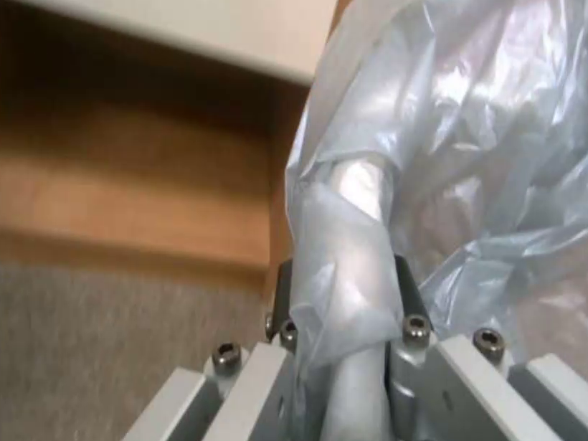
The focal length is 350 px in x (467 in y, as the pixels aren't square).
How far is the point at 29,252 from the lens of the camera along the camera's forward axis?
1.382 ft

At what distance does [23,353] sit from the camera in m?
0.390

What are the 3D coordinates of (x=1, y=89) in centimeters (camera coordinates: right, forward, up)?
(-38.9, 47.9, 13.0)

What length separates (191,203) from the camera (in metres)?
0.483

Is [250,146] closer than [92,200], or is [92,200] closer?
[92,200]

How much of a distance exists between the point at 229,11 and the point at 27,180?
0.321 metres

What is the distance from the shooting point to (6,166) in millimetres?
434

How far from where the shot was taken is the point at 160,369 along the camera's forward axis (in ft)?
1.376

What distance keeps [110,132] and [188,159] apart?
0.363 ft

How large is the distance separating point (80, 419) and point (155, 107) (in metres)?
0.343

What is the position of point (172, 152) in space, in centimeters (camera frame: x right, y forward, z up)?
(-17.7, 51.9, 7.4)

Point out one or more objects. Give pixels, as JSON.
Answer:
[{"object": "garbage bag", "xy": [469, 142]}]

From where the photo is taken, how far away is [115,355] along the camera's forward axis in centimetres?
41.5

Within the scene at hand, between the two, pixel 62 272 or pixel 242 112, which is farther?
pixel 242 112

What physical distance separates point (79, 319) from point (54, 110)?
0.760ft

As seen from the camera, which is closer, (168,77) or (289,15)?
(289,15)

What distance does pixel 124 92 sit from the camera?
1.819ft

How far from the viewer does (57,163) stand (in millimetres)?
456
